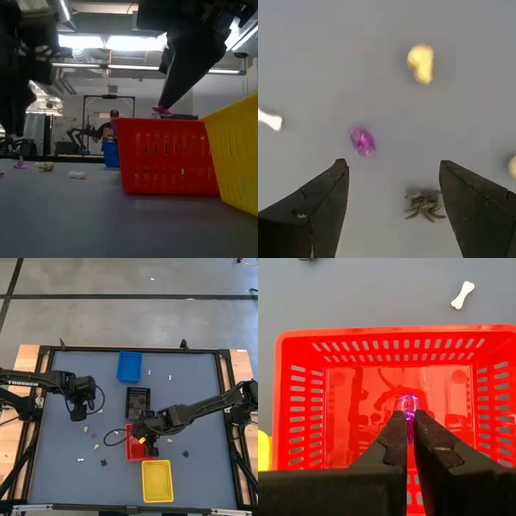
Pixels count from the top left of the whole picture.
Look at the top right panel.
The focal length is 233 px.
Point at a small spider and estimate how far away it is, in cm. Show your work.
Location: (424, 204)
Endpoints: (425, 191), (425, 217)
Apparent size = 217 − 191 = 26 px
True size ≈ 2.1 cm
Distance = focal length × true size ÷ apparent size = 233 × 2.1 ÷ 26 = 18.8 cm
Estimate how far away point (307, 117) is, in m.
0.175
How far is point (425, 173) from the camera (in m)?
0.176
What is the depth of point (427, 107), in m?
0.170
